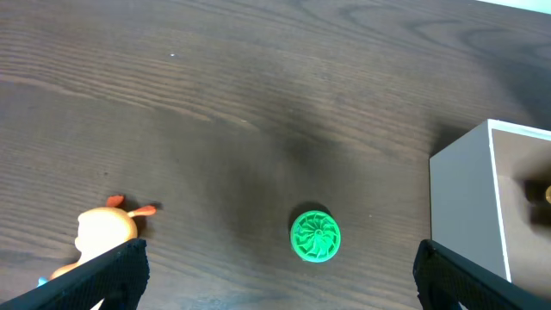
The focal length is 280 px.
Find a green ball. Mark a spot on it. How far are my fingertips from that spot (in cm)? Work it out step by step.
Where the fingertips would meet: at (274, 254), depth ≈ 9.5 cm
Green ball: at (314, 229), depth ≈ 28.7 cm
Ahead = object depth − fingertip depth = 28.7 − 9.5 = 19.2 cm
Right of the fingertips ≈ 3.9 cm
Down from the fingertips ≈ 4.2 cm
Total distance = √(ahead² + right² + down²) = √(19.2² + 3.9² + 4.2²) = 20.0 cm
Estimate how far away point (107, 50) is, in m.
0.391
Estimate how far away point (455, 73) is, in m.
0.425
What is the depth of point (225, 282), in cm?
28.6
